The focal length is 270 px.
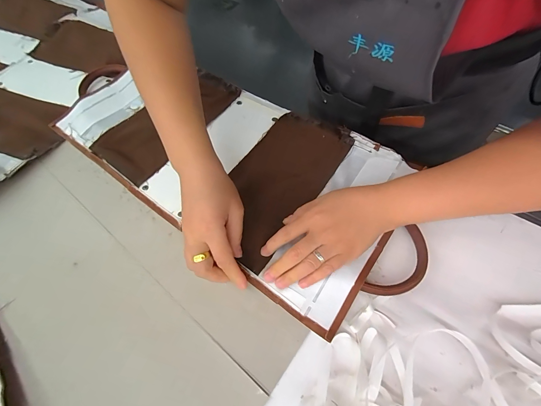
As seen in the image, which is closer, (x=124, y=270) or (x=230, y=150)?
(x=124, y=270)

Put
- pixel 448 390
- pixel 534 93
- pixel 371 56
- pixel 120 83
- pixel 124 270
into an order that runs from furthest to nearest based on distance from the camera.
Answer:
pixel 120 83
pixel 534 93
pixel 124 270
pixel 448 390
pixel 371 56

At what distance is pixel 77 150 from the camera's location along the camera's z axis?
42.3cm

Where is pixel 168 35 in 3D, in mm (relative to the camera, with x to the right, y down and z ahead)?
(-108, -178, 290)

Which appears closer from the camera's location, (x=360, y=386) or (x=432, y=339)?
(x=360, y=386)

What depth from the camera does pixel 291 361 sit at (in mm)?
256

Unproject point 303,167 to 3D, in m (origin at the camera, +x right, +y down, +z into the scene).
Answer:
(0.044, -0.046, 0.349)

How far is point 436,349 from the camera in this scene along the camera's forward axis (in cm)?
24.9

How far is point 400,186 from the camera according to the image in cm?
26.1

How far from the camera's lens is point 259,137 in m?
0.399

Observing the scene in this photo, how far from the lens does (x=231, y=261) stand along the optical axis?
0.865 feet

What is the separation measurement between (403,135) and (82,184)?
0.484 meters

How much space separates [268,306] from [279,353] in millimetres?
45

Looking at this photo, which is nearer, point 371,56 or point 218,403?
point 371,56

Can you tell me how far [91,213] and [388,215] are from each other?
14.63 inches

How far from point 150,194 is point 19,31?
2.009 feet

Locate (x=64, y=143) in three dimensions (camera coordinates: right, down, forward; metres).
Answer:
(-0.327, -0.095, 0.437)

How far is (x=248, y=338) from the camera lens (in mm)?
272

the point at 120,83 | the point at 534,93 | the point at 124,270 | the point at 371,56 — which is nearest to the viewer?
the point at 371,56

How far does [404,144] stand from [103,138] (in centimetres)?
46.8

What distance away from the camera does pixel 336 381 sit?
242 mm

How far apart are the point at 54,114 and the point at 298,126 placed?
0.422m

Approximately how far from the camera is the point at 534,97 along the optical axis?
38.2 cm
